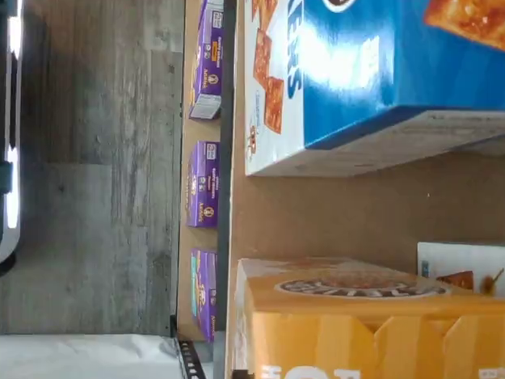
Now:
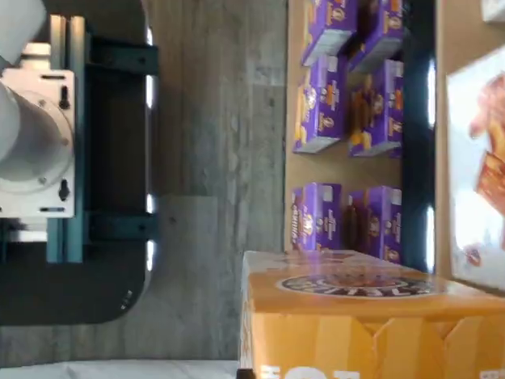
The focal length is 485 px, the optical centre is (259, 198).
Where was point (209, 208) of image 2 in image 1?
[103, 176]
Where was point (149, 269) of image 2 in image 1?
[10, 226]
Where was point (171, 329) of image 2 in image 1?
[59, 303]
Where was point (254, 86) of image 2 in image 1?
[153, 52]
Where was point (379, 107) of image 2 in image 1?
hidden
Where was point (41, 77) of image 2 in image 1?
out of view
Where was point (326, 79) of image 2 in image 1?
[211, 35]
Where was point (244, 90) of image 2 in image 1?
[142, 55]
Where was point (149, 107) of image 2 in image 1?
[15, 53]
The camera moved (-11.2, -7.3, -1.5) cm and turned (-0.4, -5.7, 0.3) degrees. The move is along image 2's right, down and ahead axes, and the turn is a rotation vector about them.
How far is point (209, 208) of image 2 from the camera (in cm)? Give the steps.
Same point in image 1: (103, 176)
Lens distortion: small
Without the rotation = (103, 176) rotated by (0.4, 5.7, -0.3) degrees = (155, 174)
Shift in x = 155 - 209 = -54 px
Pixels from centre = 155 - 259 = -104 px
Depth = (focal length · move right - pixels from centre · move ahead) / shift = (485 · (-11.2) - (-104) · (-1.5)) / (-54) = (-5432 - 156) / (-54) = -5588 / (-54) = 103.5 cm
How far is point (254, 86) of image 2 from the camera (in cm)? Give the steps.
Same point in image 1: (153, 52)
Lens distortion: small
Without the rotation = (153, 52) rotated by (0.4, 5.7, -0.3) degrees = (202, 51)
Shift in x = 202 - 254 = -52 px
Pixels from centre = 202 - 259 = -57 px
Depth = (focal length · move right - pixels from centre · move ahead) / shift = (485 · (-11.2) - (-57) · (-1.5)) / (-52) = (-5432 - 85.5) / (-52) = -5517.5 / (-52) = 106.1 cm
